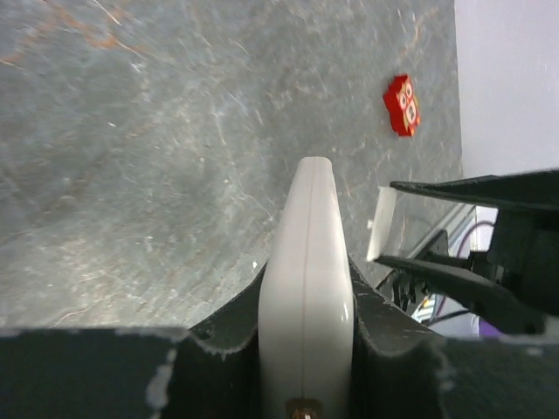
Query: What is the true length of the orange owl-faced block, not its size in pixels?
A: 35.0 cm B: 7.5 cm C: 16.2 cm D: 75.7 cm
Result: B
